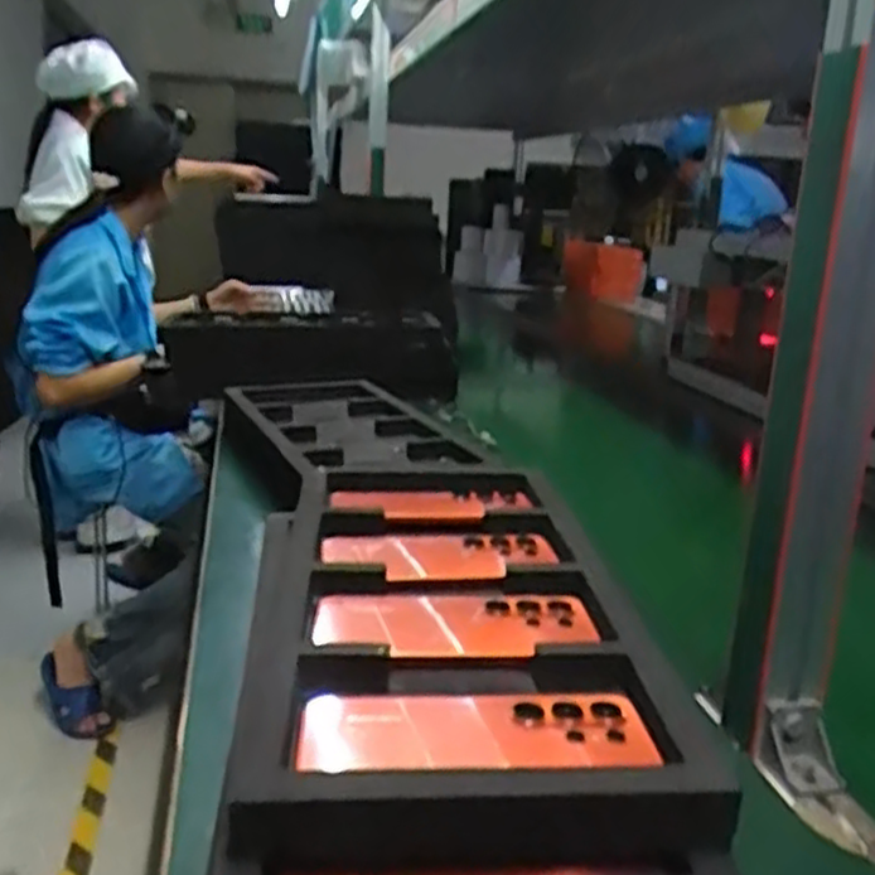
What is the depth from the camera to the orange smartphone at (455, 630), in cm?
56.8
